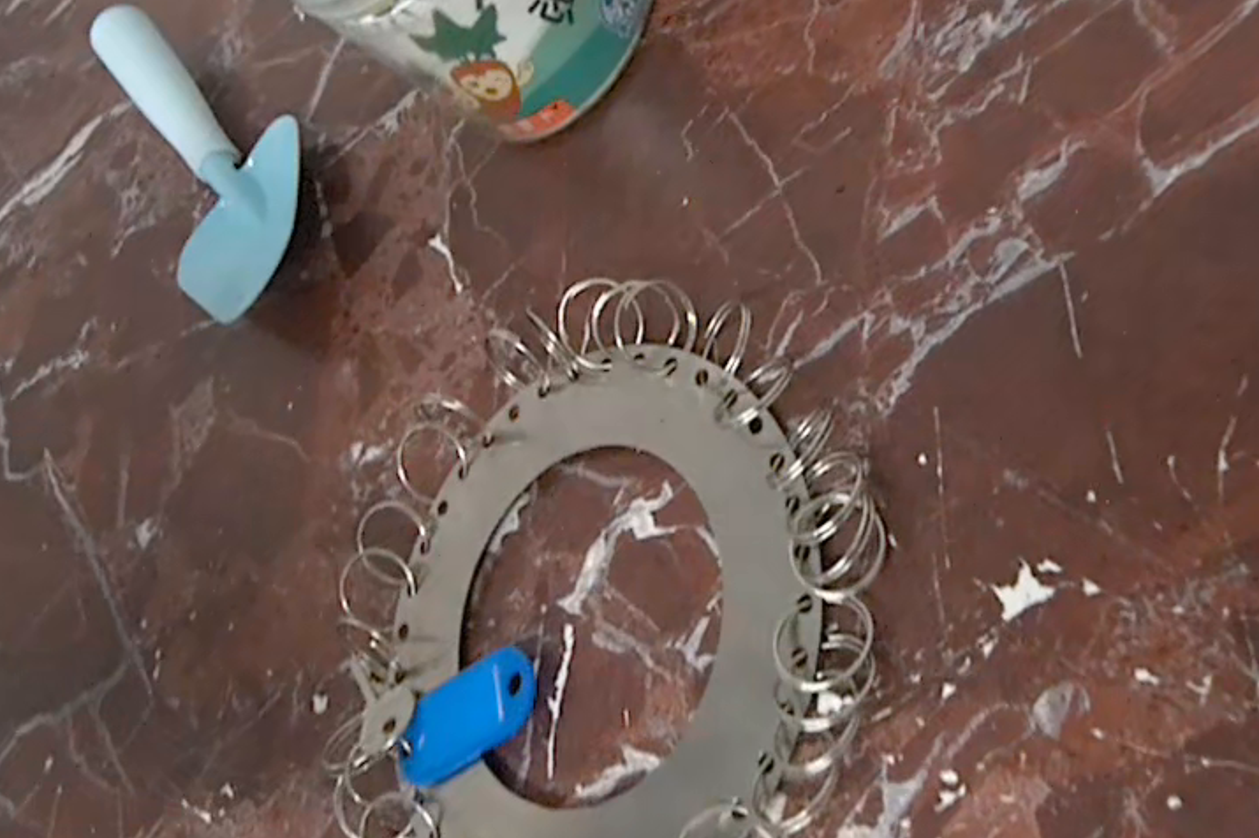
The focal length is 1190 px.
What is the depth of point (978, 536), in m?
0.26
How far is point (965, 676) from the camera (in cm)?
25.3
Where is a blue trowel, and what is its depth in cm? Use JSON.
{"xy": [175, 108], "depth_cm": 47.7}
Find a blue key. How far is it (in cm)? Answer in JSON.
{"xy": [481, 708], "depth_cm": 31.1}
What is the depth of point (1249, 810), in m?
0.22
